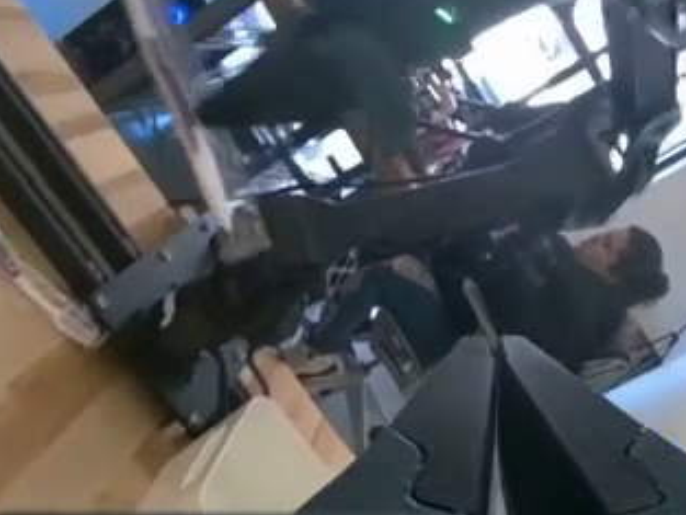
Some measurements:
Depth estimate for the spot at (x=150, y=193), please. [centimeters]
~70.0 cm
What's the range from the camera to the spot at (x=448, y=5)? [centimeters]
~34.3 cm
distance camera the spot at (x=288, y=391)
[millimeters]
~722 mm
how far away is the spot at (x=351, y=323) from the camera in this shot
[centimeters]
~239.2 cm
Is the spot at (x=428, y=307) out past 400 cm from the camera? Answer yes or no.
No
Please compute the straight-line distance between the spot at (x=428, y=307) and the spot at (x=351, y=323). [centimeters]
~28.5 cm
